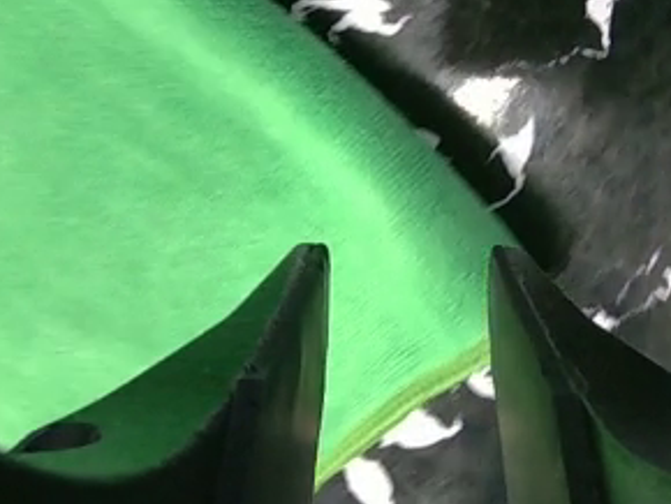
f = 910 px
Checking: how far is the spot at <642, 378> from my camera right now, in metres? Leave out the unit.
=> 0.089
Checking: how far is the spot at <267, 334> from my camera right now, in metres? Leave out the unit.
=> 0.105
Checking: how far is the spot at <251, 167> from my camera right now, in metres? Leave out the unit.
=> 0.196
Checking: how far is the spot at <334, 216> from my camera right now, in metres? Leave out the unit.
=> 0.192
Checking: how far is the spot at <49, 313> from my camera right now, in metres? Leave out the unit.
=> 0.250
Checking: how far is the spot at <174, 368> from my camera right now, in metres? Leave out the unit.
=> 0.096
